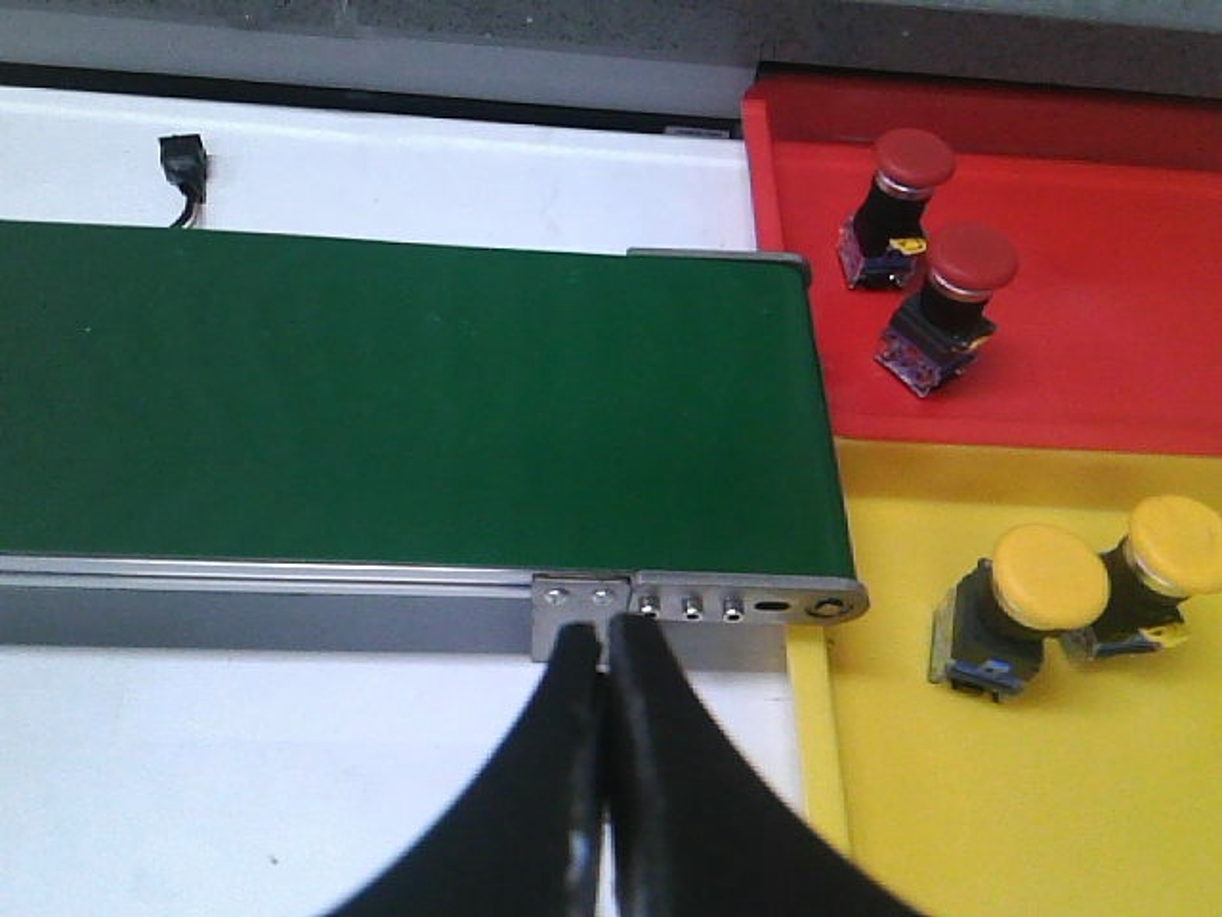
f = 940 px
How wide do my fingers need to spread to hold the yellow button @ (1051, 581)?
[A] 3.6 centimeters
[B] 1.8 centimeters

[A] 3.6 centimeters

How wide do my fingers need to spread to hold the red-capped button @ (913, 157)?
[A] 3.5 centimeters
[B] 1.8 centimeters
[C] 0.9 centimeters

[A] 3.5 centimeters

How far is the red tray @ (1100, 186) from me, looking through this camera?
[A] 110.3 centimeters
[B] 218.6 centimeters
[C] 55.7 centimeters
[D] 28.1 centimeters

[C] 55.7 centimeters

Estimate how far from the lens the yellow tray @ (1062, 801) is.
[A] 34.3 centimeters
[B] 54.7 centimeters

[A] 34.3 centimeters

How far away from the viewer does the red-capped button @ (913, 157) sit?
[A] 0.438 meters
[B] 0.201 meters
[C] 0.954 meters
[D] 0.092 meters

[A] 0.438 meters

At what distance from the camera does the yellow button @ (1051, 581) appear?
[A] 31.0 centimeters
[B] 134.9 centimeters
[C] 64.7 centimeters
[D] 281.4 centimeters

[A] 31.0 centimeters

